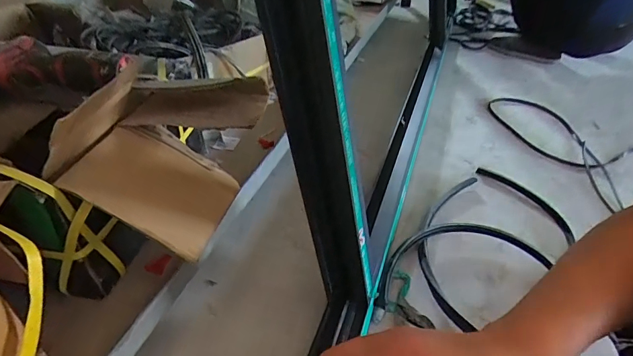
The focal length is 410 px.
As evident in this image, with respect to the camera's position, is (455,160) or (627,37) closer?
(455,160)

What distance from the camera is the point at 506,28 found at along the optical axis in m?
1.80

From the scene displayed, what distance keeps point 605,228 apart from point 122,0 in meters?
1.32

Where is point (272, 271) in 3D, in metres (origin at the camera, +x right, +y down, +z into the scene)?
(-0.079, 0.168, 0.736)

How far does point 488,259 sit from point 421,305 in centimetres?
18.0

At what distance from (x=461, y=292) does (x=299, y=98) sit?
488 mm

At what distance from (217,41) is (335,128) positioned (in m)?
0.66

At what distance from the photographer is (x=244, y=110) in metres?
0.52

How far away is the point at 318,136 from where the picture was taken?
1.508 ft

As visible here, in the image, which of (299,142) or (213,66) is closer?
(299,142)

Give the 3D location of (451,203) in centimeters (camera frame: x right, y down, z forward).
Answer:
(29.0, 5.4, 87.3)

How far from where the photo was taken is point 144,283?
1.846ft

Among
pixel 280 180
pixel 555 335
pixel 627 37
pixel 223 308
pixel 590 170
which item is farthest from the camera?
pixel 627 37

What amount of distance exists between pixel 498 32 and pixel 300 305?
1594 millimetres

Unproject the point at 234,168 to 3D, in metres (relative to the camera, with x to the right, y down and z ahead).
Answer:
(-0.164, -0.018, 0.812)

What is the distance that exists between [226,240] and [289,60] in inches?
16.98

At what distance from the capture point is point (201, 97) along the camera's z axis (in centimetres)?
52.9

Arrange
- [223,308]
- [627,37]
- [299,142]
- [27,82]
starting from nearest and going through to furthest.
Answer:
[299,142] → [27,82] → [223,308] → [627,37]

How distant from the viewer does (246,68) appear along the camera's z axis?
35.77 inches

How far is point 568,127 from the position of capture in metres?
1.12

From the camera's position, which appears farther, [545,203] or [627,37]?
[627,37]

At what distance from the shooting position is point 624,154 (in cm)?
104.7

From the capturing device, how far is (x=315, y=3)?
0.38 metres
